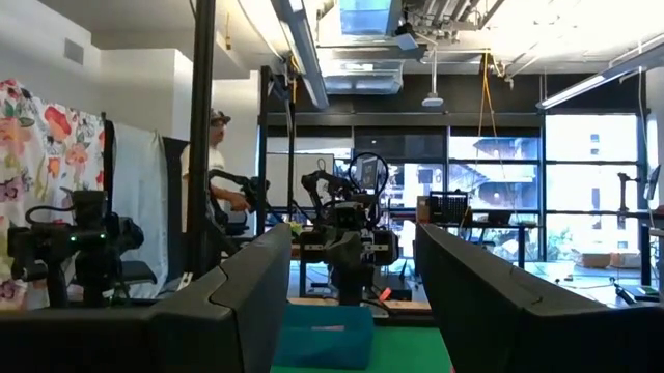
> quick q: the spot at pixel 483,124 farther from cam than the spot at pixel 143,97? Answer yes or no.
Yes
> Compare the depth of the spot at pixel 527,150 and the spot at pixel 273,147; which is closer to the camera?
The spot at pixel 273,147
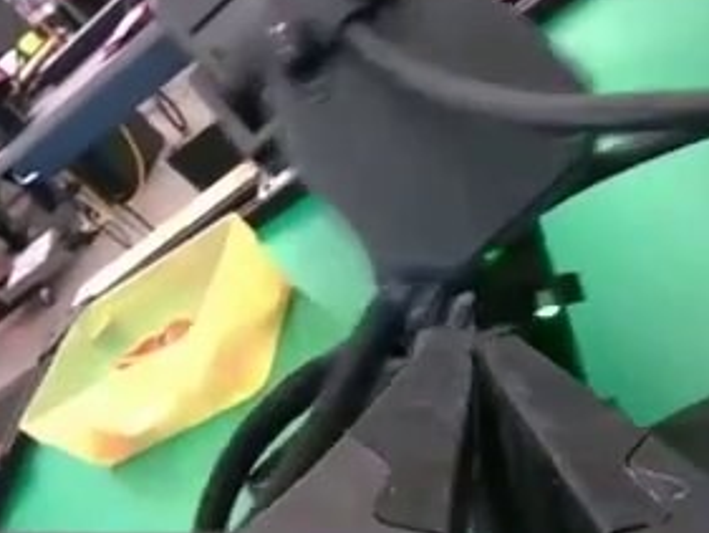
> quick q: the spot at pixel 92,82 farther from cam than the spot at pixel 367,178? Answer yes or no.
Yes
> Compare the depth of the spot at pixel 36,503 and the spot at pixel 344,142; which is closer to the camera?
The spot at pixel 344,142
